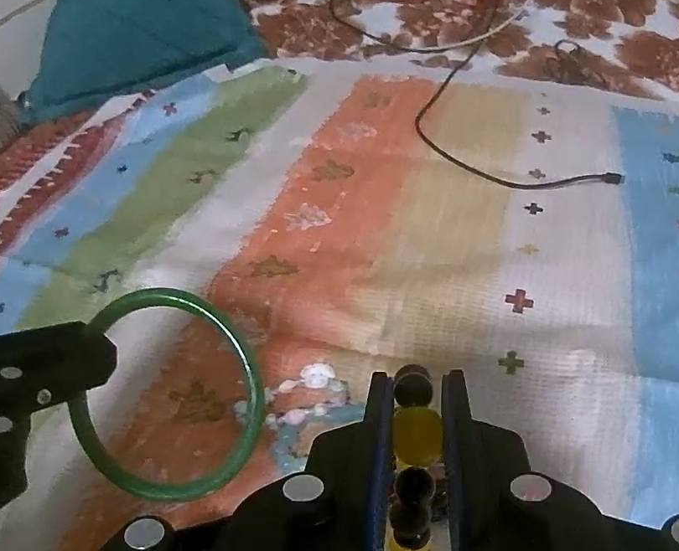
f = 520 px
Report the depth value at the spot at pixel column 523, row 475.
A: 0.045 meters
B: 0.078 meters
B
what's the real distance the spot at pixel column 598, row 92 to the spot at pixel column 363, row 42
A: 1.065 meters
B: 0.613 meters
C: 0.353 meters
C
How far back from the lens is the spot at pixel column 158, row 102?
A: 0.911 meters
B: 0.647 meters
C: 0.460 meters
B
